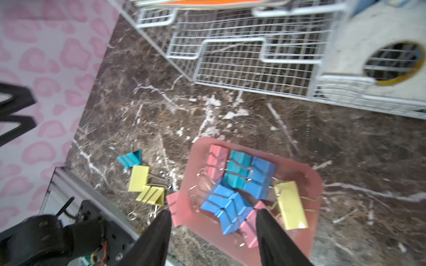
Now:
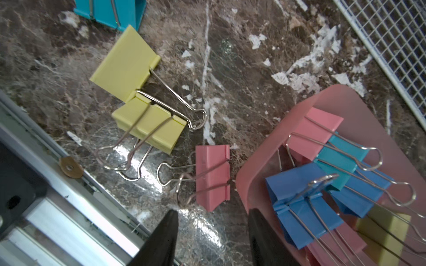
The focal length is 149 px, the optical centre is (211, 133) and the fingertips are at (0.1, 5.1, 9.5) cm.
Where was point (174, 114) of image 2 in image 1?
[158, 187]
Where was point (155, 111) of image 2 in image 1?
[151, 190]
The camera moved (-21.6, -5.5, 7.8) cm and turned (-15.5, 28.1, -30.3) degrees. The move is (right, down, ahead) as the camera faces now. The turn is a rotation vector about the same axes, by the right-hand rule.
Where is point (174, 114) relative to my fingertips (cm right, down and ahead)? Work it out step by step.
In image 1: (158, 187)
Lens distortion: small
Without the rotation = (158, 187) rotated by (15.5, -28.1, 30.3) degrees = (36, 88)
Disparity in x = 36 − 174 = -138 px
Pixels from centre = 36 − 211 = -175 px
Depth = (focal length × move right − pixels from centre × move ahead) ÷ disparity = (149 × (-21.6) − (-175) × 7.8) ÷ (-138) = (-3218.4 − (-1365)) ÷ (-138) = -1853.4 ÷ (-138) = 13.4 cm
Right of the camera = (x − centre x) × depth ÷ focal length = (174 − 211) × 13.4 ÷ 149 = -3.3 cm
Down from the camera = (y − centre y) × depth ÷ focal length = (114 − 133) × 13.4 ÷ 149 = -1.7 cm
From the fingertips = (right, down, depth) − fingertips = (-3.3, -1.7, 13.4) − (0.1, 5.1, 9.5) = (-3.4, -6.8, 3.9) cm
Is that point where the fingertips would close? no
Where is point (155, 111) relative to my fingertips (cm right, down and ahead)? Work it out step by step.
In image 1: (151, 190)
Lens distortion: small
Without the rotation = (151, 190) rotated by (15.5, -28.1, 30.3) degrees = (20, 86)
Disparity in x = 20 − 155 = -135 px
Pixels from centre = 20 − 211 = -191 px
Depth = (focal length × move right − pixels from centre × move ahead) ÷ disparity = (149 × (-21.6) − (-191) × 7.8) ÷ (-135) = (-3218.4 − (-1489.8)) ÷ (-135) = -1728.6 ÷ (-135) = 12.8 cm
Right of the camera ≈ -4.8 cm
Down from the camera ≈ -1.7 cm
From the fingertips = (right, down, depth) − fingertips = (-4.8, -1.7, 12.8) − (0.1, 5.1, 9.5) = (-4.9, -6.8, 3.3) cm
Is that point where the fingertips would close? no
